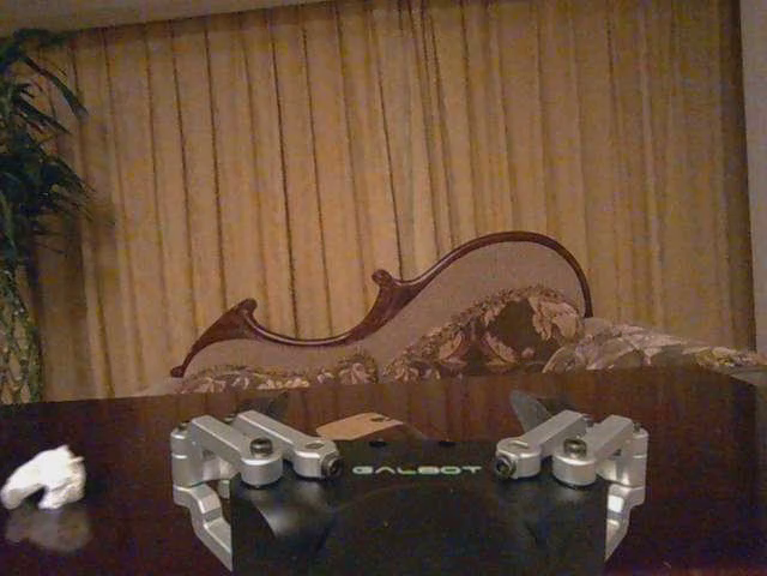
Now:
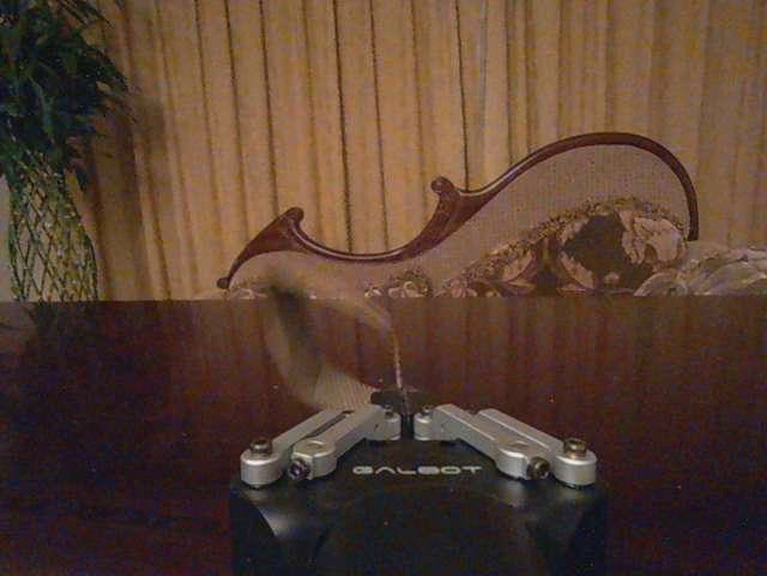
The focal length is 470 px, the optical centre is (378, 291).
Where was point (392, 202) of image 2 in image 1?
[335, 290]
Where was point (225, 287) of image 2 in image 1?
[180, 376]
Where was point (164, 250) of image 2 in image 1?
[108, 341]
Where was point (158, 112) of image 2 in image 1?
[109, 209]
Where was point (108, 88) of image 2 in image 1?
[65, 190]
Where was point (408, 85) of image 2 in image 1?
[346, 189]
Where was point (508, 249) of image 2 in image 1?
[442, 331]
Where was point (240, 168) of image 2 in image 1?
[189, 261]
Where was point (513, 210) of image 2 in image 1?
[443, 297]
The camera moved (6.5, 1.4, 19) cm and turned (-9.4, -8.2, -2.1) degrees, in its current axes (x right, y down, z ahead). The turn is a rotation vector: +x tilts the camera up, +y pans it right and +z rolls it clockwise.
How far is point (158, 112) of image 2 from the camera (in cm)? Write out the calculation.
In image 1: (109, 209)
Lens distortion: small
Corrected for the turn = (109, 209) rotated by (9.4, 8.2, 2.1) degrees = (187, 126)
Parallax in x = 187 − 158 = 29 px
Pixels from centre = 187 − 378 = -191 px
Depth = (focal length × move right − pixels from centre × move ahead) / parallax = (470 × 6.5 − (-191) × 19) / 29 = (3055 − (-3629)) / 29 = 6684 / 29 = 230.5 cm
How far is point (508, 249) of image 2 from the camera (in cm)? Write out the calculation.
In image 1: (442, 331)
Lens distortion: small
Corrected for the turn = (442, 331) rotated by (9.4, 8.2, 2.1) degrees = (512, 257)
Parallax in y = 257 − 249 = 8 px, too small to triangulate
Depth by eye ≈ 139.1 cm
